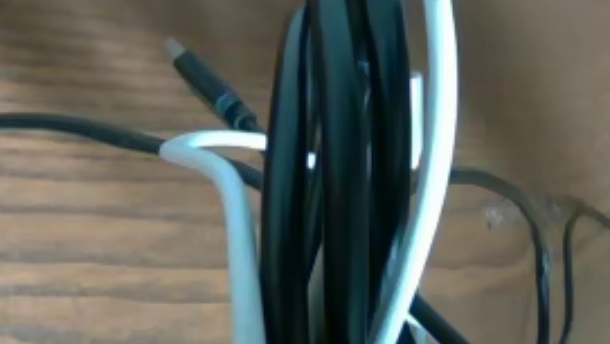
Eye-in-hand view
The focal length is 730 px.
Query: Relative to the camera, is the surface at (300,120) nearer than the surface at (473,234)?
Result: yes
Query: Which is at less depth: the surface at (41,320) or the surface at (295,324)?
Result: surface at (295,324)
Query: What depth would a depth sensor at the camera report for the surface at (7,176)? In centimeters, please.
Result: 24.9
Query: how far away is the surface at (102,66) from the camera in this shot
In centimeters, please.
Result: 27.4
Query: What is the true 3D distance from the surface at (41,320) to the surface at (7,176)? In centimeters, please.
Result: 5.1
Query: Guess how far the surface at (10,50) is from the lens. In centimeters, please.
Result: 25.2
